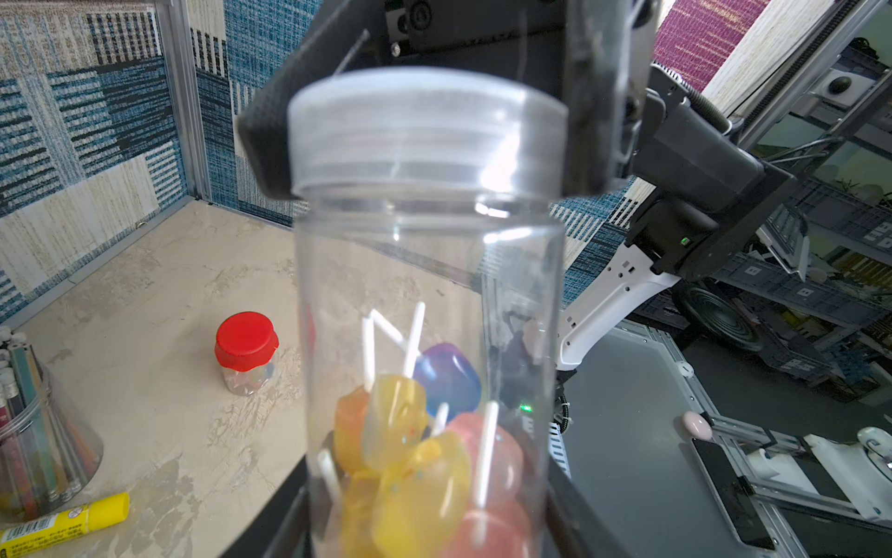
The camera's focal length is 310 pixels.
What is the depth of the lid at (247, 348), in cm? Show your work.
True size ~ 7.1 cm
Edges: (234, 314), (255, 367)
Apparent size = sqrt((255 - 234)**2 + (367 - 314)**2) = 57 px
Depth = focal length * true size / apparent size = 310 * 7.1 / 57 = 38.6 cm
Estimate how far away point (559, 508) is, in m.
0.066
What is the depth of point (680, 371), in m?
0.788
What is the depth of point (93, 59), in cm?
45.6
